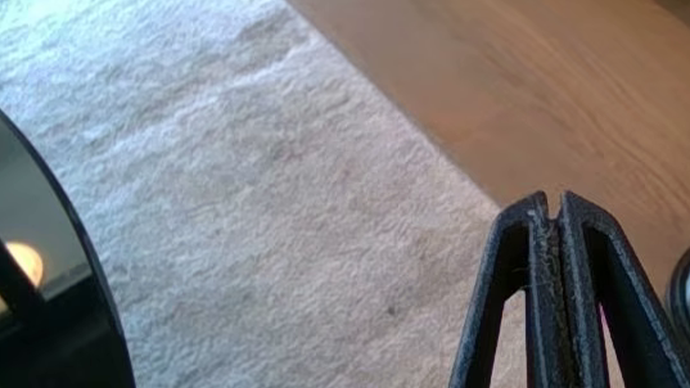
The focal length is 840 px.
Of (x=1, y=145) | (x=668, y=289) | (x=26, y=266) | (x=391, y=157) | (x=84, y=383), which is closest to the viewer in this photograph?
(x=84, y=383)

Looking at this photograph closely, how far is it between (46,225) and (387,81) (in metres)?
0.74

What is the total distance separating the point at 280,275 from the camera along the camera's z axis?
0.95 metres

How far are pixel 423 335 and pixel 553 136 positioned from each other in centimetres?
33.9

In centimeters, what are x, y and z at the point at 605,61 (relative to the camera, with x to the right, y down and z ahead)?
(36.0, -18.4, 113.9)

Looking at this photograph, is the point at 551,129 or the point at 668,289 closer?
the point at 668,289

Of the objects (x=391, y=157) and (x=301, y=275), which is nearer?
(x=301, y=275)

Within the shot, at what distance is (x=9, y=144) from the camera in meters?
0.49

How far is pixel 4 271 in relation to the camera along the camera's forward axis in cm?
44.0

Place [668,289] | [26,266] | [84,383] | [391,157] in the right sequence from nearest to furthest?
[84,383]
[26,266]
[668,289]
[391,157]

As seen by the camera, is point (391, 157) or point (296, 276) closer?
point (296, 276)

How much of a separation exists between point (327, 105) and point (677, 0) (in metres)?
0.55

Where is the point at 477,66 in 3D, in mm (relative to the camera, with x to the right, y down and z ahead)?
(182, -173, 1151)

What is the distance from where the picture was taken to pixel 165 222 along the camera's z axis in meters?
1.01

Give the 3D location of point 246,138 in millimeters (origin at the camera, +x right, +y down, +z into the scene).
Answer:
(-119, -66, 1090)

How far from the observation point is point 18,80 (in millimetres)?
1192

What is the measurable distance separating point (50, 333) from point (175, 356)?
1.631 ft

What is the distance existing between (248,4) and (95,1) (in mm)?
215

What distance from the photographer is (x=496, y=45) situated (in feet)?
3.85

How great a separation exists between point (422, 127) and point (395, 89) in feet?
0.26

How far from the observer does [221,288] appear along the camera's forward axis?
37.33 inches

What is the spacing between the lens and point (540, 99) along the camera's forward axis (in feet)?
3.62

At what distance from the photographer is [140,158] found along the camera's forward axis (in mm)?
1084
